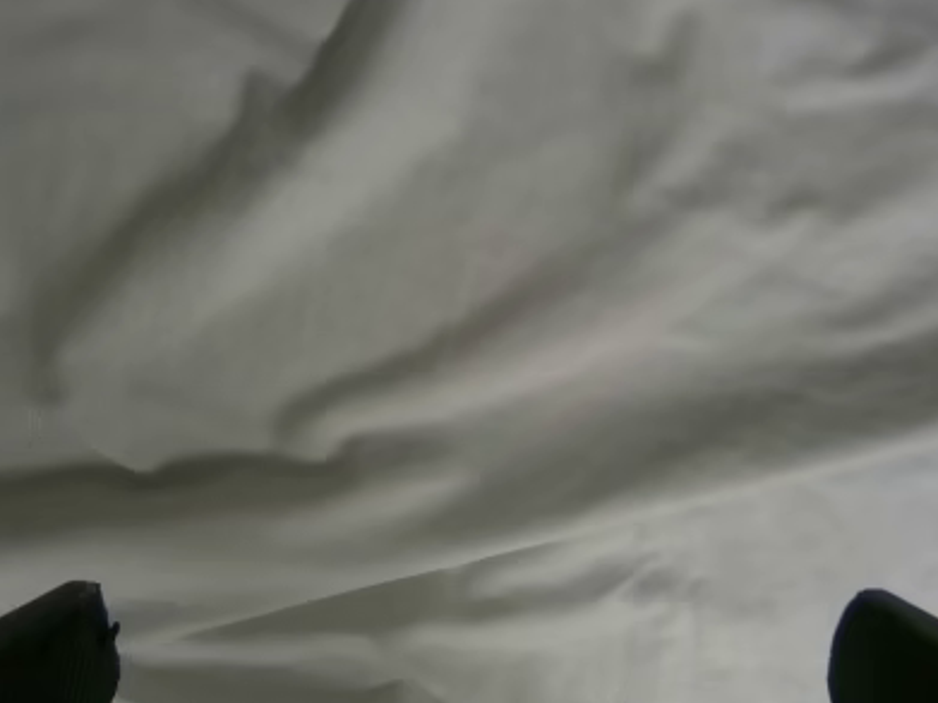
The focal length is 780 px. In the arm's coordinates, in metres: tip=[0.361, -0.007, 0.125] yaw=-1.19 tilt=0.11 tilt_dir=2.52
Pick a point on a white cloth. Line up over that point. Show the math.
White cloth: at (492, 293)
Going straight down, the gripper lands at: (523, 236)
Gap right in the image ≈ -0.008 m
Gap up in the image ≈ -0.018 m
Image right, in the arm's axes = (cos(yaw), sin(yaw)) = (cos(-1.19), sin(-1.19)) = (0.372, -0.928)
Image up, in the arm's axes = (-sin(yaw), cos(yaw)) = (0.928, 0.372)
Move = gap right × image right + gap up × image up = -0.008 × (0.372, -0.928) + (-0.018) × (0.928, 0.372) = (-0.020, 0.001) m
Goal = tip + move = (0.361, -0.007) + (-0.020, 0.001) = (0.341, -0.006) m
Distance to move = √((-0.020)² + 0.001²) = 0.02002 m
Lined up before the move (within 0.02 m)? 0.02002 ≥ 0.02, so no
